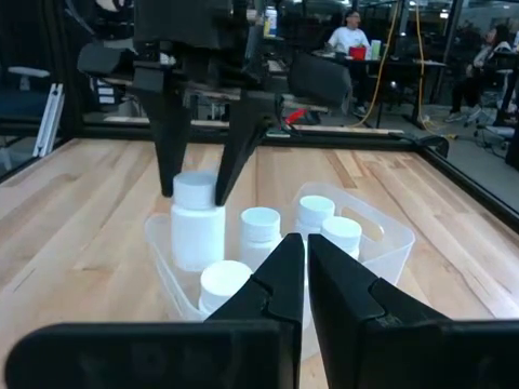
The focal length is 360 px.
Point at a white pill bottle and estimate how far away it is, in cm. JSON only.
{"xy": [197, 228], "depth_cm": 25.4}
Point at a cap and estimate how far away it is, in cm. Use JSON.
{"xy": [196, 192], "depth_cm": 24.7}
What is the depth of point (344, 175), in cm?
63.1
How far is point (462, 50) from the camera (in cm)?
400.4
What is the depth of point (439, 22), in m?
3.919
